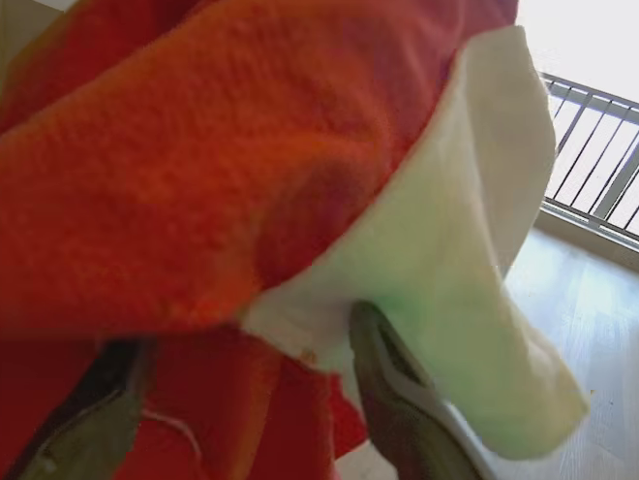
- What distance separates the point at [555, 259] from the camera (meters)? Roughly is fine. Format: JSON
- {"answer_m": 2.68}
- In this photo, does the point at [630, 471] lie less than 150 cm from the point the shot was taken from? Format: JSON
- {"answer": true}
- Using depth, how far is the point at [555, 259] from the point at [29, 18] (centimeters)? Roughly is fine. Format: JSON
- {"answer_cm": 258}
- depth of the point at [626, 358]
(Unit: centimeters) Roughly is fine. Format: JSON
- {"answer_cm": 175}
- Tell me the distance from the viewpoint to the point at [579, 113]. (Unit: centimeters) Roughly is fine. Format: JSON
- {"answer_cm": 326}
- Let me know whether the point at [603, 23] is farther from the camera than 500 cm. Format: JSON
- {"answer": false}
